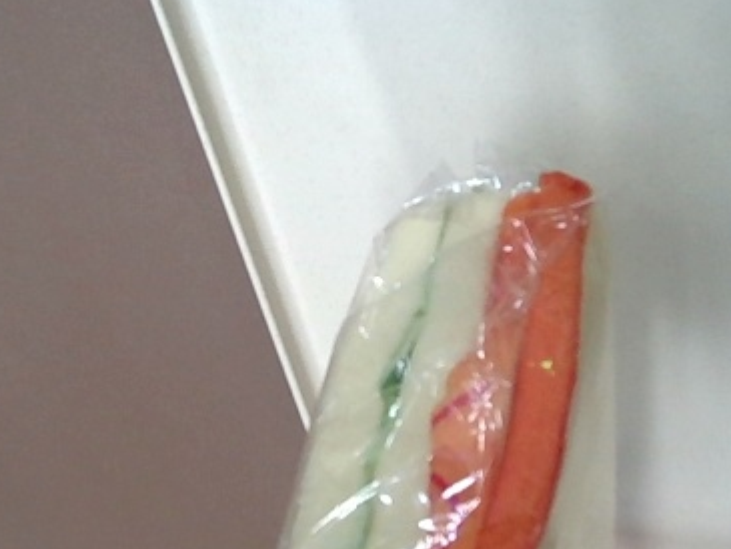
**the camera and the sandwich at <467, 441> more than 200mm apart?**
no

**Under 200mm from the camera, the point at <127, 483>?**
no

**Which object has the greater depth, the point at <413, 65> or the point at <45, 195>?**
the point at <45, 195>

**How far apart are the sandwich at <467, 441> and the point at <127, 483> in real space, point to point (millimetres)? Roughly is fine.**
253mm

